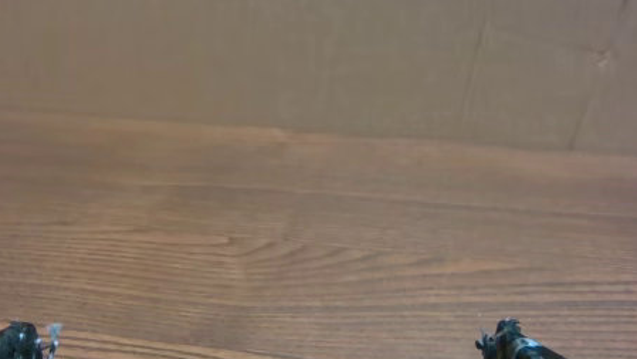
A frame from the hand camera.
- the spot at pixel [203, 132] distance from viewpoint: 59.6 cm
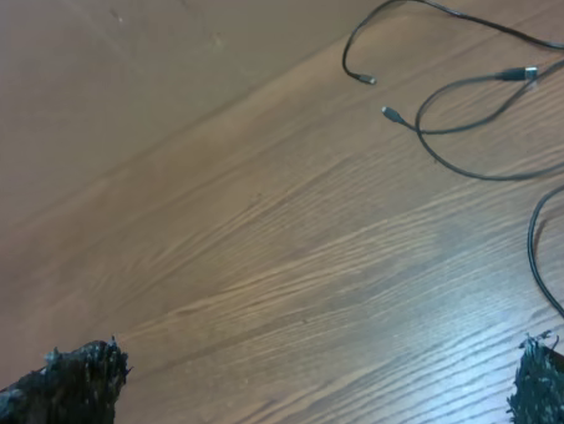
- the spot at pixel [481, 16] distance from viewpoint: 56.5 cm
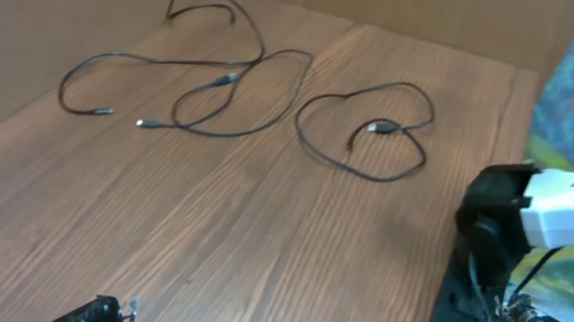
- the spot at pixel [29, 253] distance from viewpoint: 51.2 cm
